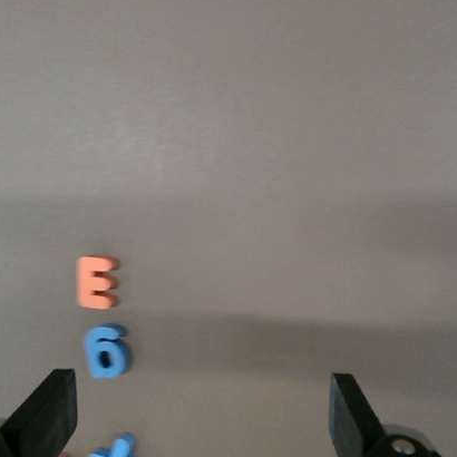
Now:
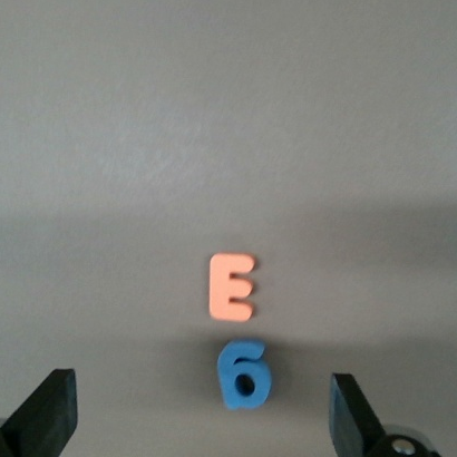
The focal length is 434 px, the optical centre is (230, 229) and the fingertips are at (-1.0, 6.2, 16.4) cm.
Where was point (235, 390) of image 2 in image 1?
[98, 363]
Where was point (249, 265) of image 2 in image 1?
[108, 266]
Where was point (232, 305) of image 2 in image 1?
[95, 297]
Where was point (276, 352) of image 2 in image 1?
[132, 334]
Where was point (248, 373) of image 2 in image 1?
[108, 350]
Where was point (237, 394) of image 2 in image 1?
[100, 366]
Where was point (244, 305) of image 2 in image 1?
[106, 297]
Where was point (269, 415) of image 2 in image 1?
[126, 382]
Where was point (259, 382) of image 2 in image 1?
[117, 357]
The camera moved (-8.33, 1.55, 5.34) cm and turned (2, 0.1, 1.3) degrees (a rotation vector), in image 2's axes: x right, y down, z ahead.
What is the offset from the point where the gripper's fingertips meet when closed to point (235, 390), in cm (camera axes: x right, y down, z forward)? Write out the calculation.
In image 1: (98, 363)
Lens distortion: small
Without the rotation = (98, 363) rotated by (-2, -0.1, -1.3) degrees = (99, 383)
Shift in x = 99 − 235 = -136 px
Pixels from centre = 99 − 230 = -131 px
Depth = (focal length × move right − pixels from centre × move ahead) / shift = (434 × (-8.33) − (-131) × 5.34) / (-136) = (-3615.22 − (-699.54)) / (-136) = -2915.68 / (-136) = 21.4 cm
Right of the camera = (x − centre x) × depth / focal length = (235 − 230) × 21.4 / 434 = 0.2 cm
Down from the camera = (y − centre y) × depth / focal length = (390 − 229) × 21.4 / 434 = 7.9 cm
From the fingertips = (right, down, depth) − fingertips = (0.2, 7.9, 21.4) − (-1.0, 6.2, 16.4) = (1.2, 1.7, 5.0) cm
Between the fingers? no
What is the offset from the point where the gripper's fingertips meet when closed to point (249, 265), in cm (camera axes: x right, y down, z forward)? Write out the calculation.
In image 1: (108, 266)
Lens distortion: small
Without the rotation = (108, 266) rotated by (-2, -0.1, -1.3) degrees = (108, 284)
Shift in x = 108 − 249 = -141 px
Pixels from centre = 108 − 230 = -122 px
Depth = (focal length × move right − pixels from centre × move ahead) / shift = (434 × (-8.33) − (-122) × 5.34) / (-141) = (-3615.22 − (-651.48)) / (-141) = -2963.74 / (-141) = 21.0 cm
Right of the camera = (x − centre x) × depth / focal length = (249 − 230) × 21.0 / 434 = 0.9 cm
Down from the camera = (y − centre y) × depth / focal length = (265 − 229) × 21.0 / 434 = 1.7 cm
From the fingertips = (right, down, depth) − fingertips = (0.9, 1.7, 21.0) − (-1.0, 6.2, 16.4) = (1.9, -4.5, 4.6) cm
Between the fingers? no
